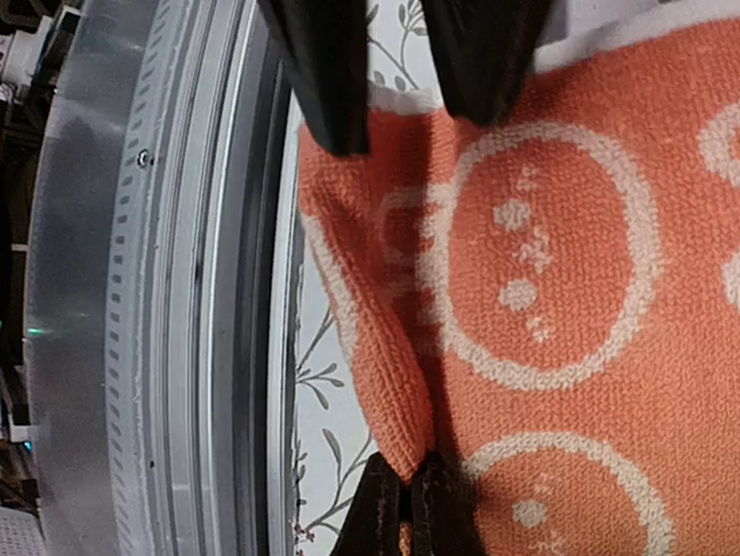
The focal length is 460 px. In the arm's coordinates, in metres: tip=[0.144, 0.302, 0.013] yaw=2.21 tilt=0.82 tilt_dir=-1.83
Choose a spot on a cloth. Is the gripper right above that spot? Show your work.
Cloth: pixel (580, 298)
Going straight down, the gripper lands at: (407, 470)
Error right in the picture ≈ 0.039 m
Error up in the picture ≈ 0.037 m
Picture right, in the arm's axes = (cos(yaw), sin(yaw)) = (cos(2.21), sin(2.21)) = (-0.597, 0.803)
Picture up, in the arm's axes = (-sin(yaw), cos(yaw)) = (-0.803, -0.597)
Move = error right · picture right + error up · picture up = 0.039 · (-0.597, 0.803) + 0.037 · (-0.803, -0.597) = (-0.053, 0.009) m
New position = tip + move = (0.144, 0.302) + (-0.053, 0.009) = (0.091, 0.311) m
Distance to move = √((-0.053)² + 0.009²) = 0.054 m
Lined up (within 0.02 m)? 0.054 ≥ 0.02, so no
